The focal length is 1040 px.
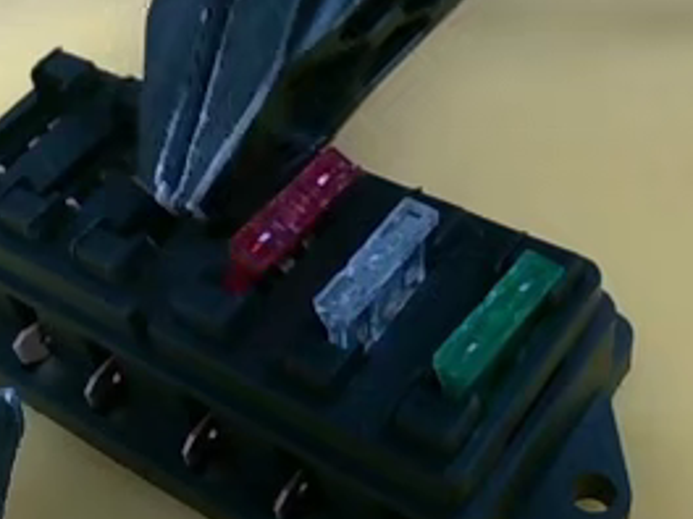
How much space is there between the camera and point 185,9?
0.116 m

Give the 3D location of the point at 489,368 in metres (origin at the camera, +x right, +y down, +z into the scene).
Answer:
(0.015, 0.012, 0.115)

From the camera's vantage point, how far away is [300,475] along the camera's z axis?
127mm

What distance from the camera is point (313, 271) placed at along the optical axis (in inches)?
4.99

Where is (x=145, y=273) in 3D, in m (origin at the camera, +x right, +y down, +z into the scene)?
(-0.025, 0.002, 0.129)

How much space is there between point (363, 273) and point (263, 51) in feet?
0.089

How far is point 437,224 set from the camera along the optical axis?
12.7 cm

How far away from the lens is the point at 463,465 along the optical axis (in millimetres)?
111

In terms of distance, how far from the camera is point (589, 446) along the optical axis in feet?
0.437

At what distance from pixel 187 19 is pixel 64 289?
39 millimetres

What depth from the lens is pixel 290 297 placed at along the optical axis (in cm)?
12.5

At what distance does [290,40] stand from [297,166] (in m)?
0.027

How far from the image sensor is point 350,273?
11.9 cm

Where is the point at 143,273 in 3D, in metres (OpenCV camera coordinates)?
(-0.026, 0.002, 0.129)

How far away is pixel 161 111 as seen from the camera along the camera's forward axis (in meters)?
0.118
